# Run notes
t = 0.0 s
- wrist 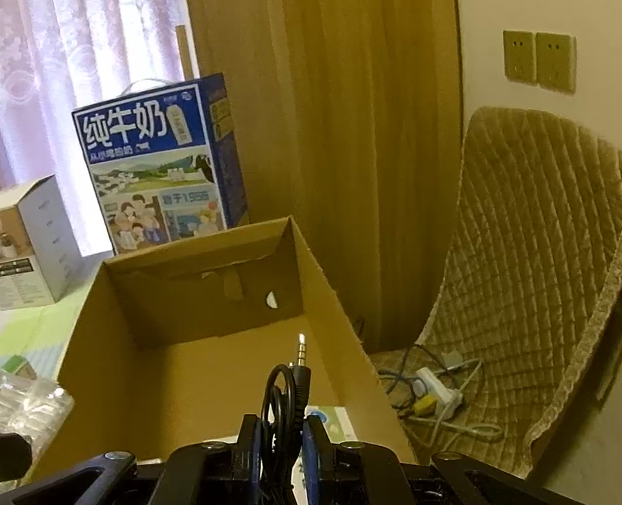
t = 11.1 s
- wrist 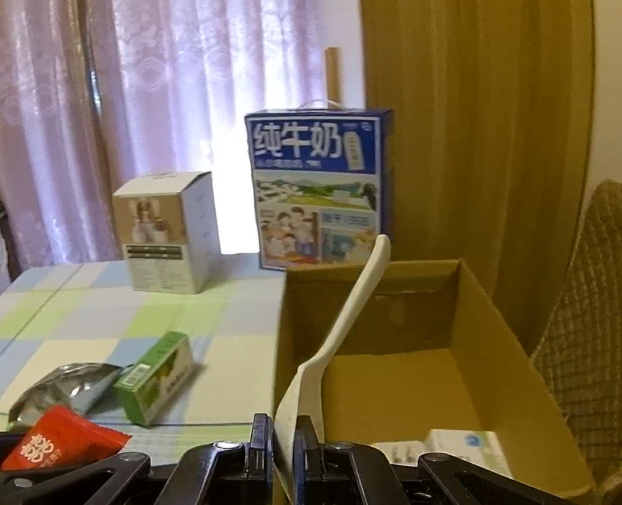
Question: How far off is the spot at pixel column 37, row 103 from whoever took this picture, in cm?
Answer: 145.0 centimetres.

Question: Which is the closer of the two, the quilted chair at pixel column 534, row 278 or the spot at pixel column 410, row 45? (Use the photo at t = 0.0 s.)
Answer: The quilted chair at pixel column 534, row 278.

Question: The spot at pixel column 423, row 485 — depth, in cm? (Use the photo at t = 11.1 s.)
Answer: 7.7 centimetres.

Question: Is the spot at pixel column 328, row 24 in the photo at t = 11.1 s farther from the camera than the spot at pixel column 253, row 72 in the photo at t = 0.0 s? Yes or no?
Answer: Yes.

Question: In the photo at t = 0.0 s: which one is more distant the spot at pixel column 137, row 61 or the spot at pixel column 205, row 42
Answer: The spot at pixel column 137, row 61.

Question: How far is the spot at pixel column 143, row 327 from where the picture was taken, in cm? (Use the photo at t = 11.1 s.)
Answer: 64.5 centimetres.

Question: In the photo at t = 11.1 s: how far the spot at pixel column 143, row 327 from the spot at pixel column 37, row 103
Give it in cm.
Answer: 136.8 centimetres.

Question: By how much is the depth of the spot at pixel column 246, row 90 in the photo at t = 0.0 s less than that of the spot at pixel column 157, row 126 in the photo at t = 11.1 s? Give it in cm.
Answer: 84.1 centimetres.

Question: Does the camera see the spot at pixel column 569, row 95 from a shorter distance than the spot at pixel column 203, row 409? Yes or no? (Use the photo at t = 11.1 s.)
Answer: No.

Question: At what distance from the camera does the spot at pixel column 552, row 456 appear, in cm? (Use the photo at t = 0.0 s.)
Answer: 68.3 centimetres.

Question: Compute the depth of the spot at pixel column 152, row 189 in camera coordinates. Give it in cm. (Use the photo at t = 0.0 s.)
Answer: 63.6 centimetres.

